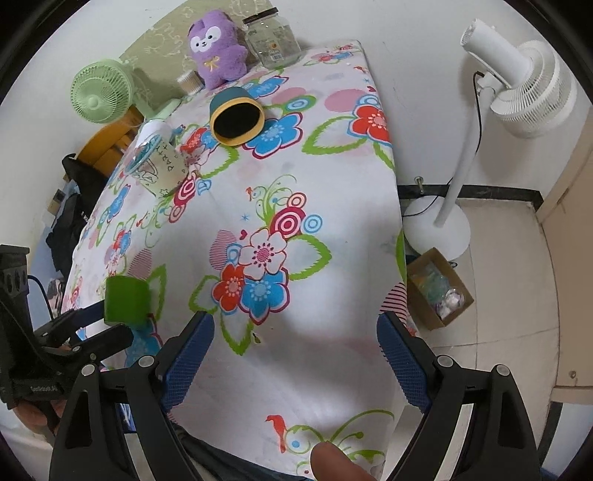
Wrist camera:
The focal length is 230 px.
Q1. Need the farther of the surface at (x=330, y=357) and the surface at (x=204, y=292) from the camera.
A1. the surface at (x=204, y=292)

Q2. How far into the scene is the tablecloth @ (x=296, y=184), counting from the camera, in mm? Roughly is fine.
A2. roughly 199 mm

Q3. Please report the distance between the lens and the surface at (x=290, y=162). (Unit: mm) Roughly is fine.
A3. roughly 214 mm

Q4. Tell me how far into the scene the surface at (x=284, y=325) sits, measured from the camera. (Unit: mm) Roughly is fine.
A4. roughly 151 mm

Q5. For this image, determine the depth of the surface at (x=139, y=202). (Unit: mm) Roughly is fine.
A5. roughly 314 mm

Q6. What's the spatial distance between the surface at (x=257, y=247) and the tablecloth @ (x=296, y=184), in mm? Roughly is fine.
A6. roughly 67 mm

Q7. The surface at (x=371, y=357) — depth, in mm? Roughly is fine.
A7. roughly 124 mm

